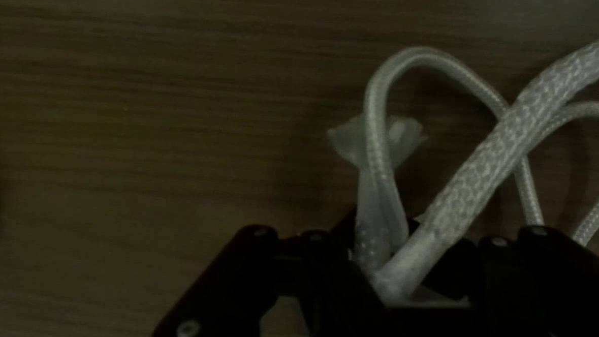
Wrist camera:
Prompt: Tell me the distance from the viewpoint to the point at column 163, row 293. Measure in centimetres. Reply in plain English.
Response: From where the picture was taken, the point at column 163, row 293 is about 17.9cm away.

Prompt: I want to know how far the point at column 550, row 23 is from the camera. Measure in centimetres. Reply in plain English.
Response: Relative to the camera, the point at column 550, row 23 sits at a depth of 14.9cm.

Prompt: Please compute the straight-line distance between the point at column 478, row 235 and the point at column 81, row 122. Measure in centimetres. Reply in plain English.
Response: The real-world distance between the point at column 478, row 235 and the point at column 81, row 122 is approximately 18.3cm.

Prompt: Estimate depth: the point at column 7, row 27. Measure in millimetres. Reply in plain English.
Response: The point at column 7, row 27 lies at roughly 158mm from the camera.

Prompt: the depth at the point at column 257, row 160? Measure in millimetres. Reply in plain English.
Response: The camera sees the point at column 257, row 160 at a depth of 165mm.

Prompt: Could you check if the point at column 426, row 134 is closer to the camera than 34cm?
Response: yes

